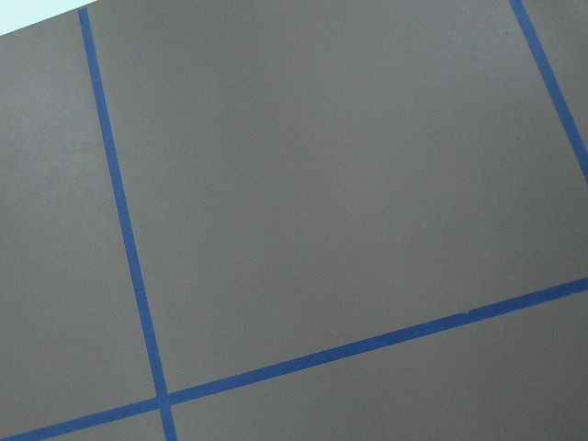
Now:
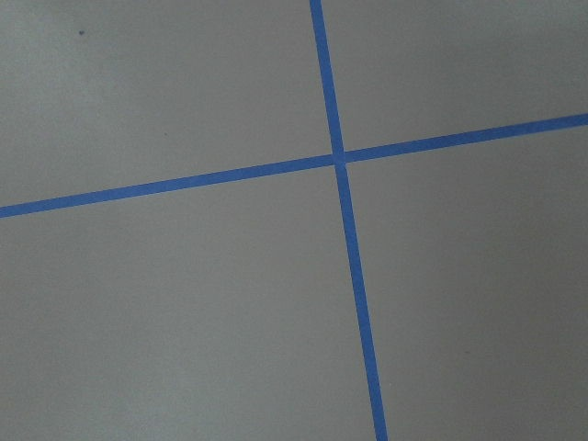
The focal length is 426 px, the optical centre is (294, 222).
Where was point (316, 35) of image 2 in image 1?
[132, 277]
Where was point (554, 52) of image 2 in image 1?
[360, 270]
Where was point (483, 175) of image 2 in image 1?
[308, 405]
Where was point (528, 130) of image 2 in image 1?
[346, 352]
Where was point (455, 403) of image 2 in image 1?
out of view
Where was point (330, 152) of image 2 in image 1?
[154, 395]
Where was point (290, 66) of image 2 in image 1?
[110, 311]
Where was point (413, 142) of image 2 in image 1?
[234, 377]
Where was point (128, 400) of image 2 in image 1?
out of view
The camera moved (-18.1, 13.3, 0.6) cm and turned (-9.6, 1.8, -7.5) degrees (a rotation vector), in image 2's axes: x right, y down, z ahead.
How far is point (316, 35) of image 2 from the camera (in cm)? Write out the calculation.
In image 1: (132, 277)
Lens distortion: small
With the camera's turn undone = (132, 277) rotated by (9.6, -1.8, 7.5) degrees = (116, 183)
Disparity in x = 116 - 316 = -200 px
Pixels from centre = 116 - 294 = -178 px
Depth = (focal length * move right - pixels from centre * move ahead) / disparity = (426 * (-18.1) - (-178) * 0.6) / (-200) = (-7710.6 - (-106.8)) / (-200) = -7603.8 / (-200) = 38.0 cm
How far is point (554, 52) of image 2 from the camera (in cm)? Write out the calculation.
In image 1: (360, 270)
Lens distortion: small
With the camera's turn undone = (360, 270) rotated by (9.6, -1.8, 7.5) degrees = (344, 206)
Disparity in x = 344 - 554 = -210 px
Pixels from centre = 344 - 294 = 50 px
Depth = (focal length * move right - pixels from centre * move ahead) / disparity = (426 * (-18.1) - 50 * 0.6) / (-210) = (-7710.6 - 30) / (-210) = -7740.6 / (-210) = 36.9 cm
